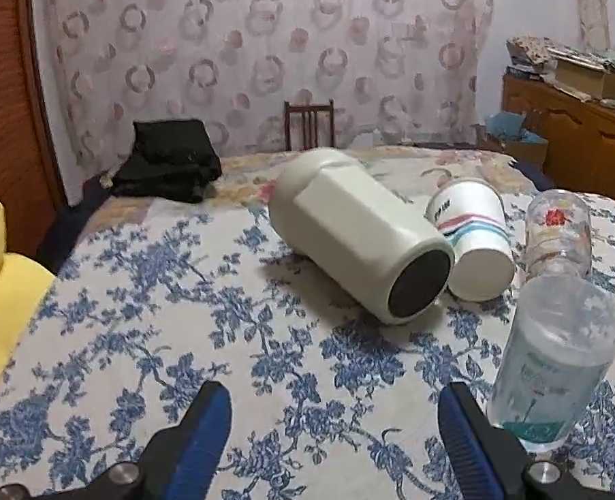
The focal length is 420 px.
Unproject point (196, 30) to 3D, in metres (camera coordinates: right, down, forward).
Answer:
(-0.548, -1.065, 1.779)

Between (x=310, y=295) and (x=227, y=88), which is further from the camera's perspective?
(x=227, y=88)

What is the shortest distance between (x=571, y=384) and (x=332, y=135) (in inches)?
81.65

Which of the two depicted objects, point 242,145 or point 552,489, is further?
point 242,145

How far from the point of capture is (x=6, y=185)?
33.59 inches

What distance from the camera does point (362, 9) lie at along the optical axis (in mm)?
1814

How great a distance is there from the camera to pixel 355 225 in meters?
0.268

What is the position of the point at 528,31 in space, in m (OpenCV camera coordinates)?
(1.215, -1.270, 1.896)

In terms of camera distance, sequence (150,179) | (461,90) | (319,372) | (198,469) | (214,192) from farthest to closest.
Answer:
(461,90), (214,192), (150,179), (319,372), (198,469)

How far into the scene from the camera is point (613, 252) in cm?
34.7

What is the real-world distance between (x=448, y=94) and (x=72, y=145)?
2.013m

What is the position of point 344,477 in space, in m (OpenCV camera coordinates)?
(0.017, 0.111, 0.182)

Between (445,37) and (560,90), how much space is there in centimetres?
64.7

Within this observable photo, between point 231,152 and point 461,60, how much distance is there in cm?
129.1

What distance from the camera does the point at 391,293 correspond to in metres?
0.250

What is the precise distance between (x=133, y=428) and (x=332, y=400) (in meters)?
0.117

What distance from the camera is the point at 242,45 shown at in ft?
6.065

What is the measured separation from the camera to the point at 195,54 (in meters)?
1.834

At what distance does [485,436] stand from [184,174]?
1153 mm

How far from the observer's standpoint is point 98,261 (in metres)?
0.374

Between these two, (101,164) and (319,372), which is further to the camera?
(101,164)

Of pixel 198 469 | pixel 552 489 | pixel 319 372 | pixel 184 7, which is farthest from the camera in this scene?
pixel 184 7

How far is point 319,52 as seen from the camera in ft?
6.270
